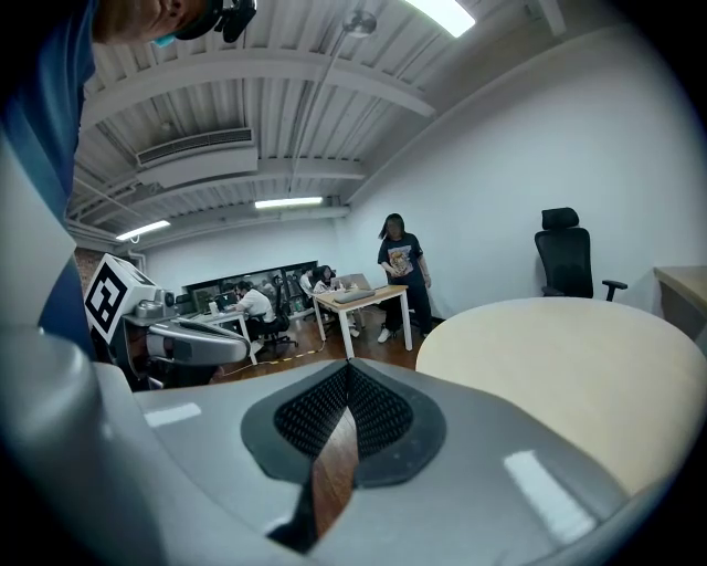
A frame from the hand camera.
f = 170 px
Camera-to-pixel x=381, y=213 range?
2.51 meters
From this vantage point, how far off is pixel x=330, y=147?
1.94 meters
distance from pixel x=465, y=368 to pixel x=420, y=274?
1.38 meters
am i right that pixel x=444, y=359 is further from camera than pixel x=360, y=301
no
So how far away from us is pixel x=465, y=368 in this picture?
0.34 meters
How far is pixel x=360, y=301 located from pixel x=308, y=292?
1.67 meters
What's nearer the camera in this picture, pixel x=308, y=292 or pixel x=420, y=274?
pixel x=420, y=274
